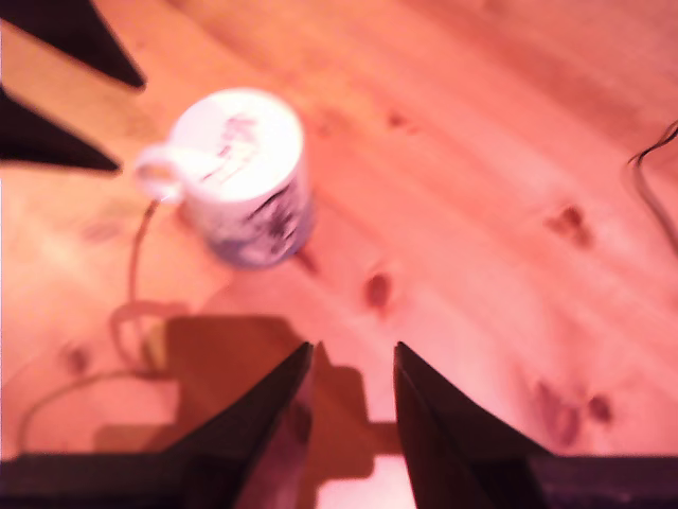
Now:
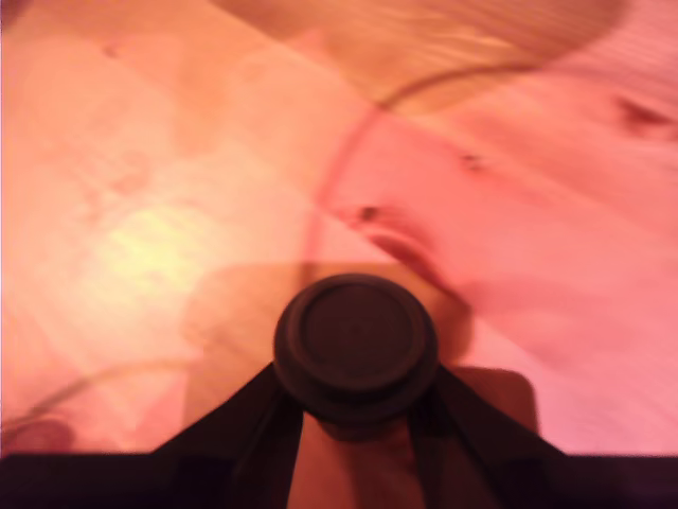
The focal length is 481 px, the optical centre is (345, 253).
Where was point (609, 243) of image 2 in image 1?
[378, 177]
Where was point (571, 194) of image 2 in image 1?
[368, 156]
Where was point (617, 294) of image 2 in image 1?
[377, 196]
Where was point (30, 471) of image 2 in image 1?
on the gripper
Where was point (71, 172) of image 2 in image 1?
[125, 111]
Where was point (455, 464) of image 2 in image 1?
on the gripper
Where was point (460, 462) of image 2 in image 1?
on the gripper
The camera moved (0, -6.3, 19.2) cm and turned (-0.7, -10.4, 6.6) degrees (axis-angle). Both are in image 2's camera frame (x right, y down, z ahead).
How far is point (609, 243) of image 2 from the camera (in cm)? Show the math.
In image 1: (378, 177)
Lens distortion: small
Corrected for the turn = (378, 177) rotated by (0.7, 10.4, -6.6) degrees = (458, 160)
Disparity in x = 458 - 609 = -151 px
Pixels from centre = 458 - 345 = 113 px
Depth = (focal length × move right - pixels from centre × move ahead) / disparity = (481 × 0 - 113 × 19.2) / (-151) = (0 - 2169.6) / (-151) = -2169.6 / (-151) = 14.4 cm
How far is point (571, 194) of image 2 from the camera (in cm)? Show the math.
In image 1: (368, 156)
Lens distortion: small
Corrected for the turn = (368, 156) rotated by (0.7, 10.4, -6.6) degrees = (445, 140)
Disparity in x = 445 - 571 = -126 px
Pixels from centre = 445 - 345 = 100 px
Depth = (focal length × move right - pixels from centre × move ahead) / disparity = (481 × 0 - 100 × 19.2) / (-126) = (0 - 1920) / (-126) = -1920 / (-126) = 15.2 cm
